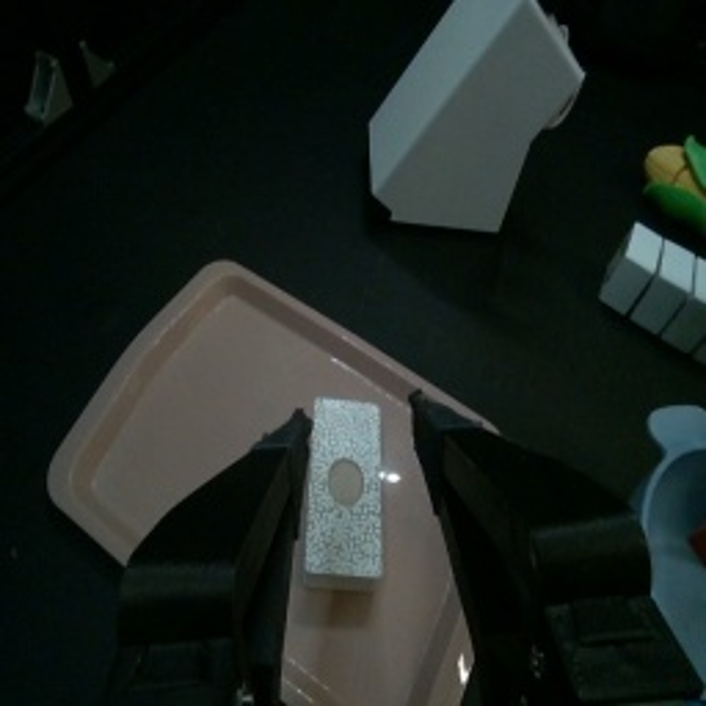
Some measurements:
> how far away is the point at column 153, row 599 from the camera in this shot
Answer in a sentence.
The point at column 153, row 599 lies at roughly 6.9 cm from the camera.
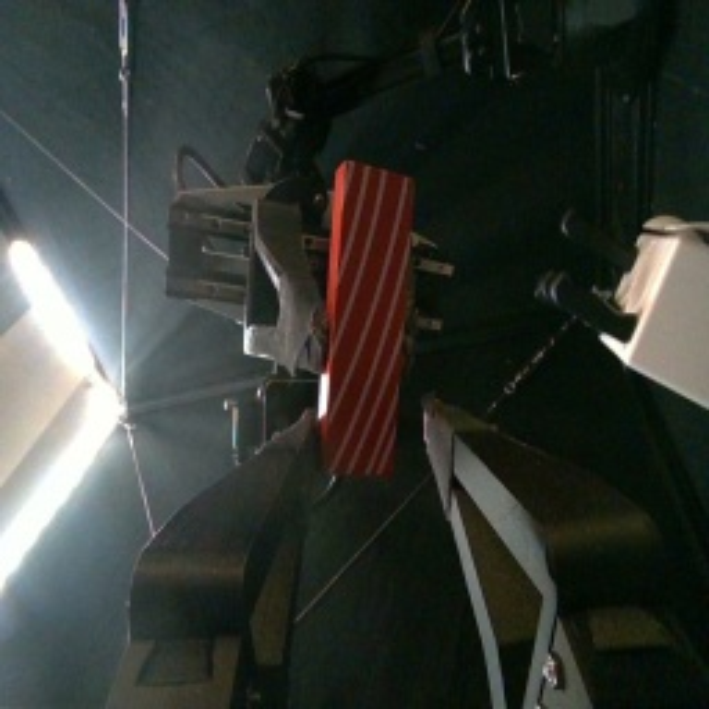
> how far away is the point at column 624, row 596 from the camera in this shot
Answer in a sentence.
The point at column 624, row 596 lies at roughly 7.1 cm from the camera.
